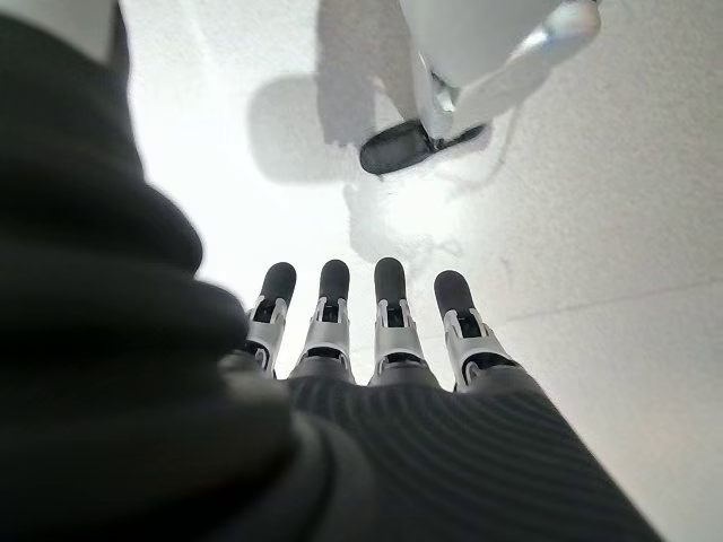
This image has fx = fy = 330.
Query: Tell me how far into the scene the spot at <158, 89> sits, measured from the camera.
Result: 0.536 m
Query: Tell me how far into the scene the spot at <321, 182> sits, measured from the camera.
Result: 0.546 m
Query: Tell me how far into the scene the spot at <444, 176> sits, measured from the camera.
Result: 0.515 m
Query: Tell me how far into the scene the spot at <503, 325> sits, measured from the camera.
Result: 0.579 m
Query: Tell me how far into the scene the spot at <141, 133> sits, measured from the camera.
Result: 0.562 m
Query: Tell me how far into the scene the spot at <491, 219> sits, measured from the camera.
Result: 0.526 m
